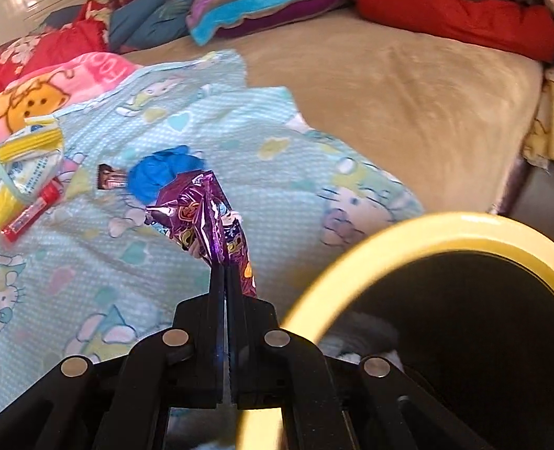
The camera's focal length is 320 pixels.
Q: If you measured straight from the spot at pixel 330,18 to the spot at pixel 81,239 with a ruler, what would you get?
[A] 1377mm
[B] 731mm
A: [B] 731mm
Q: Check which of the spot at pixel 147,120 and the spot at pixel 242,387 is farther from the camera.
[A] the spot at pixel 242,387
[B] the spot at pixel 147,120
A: [B] the spot at pixel 147,120
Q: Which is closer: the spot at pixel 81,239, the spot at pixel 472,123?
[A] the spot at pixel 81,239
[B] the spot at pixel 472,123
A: [A] the spot at pixel 81,239
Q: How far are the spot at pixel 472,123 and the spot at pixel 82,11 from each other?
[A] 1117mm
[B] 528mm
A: [A] 1117mm
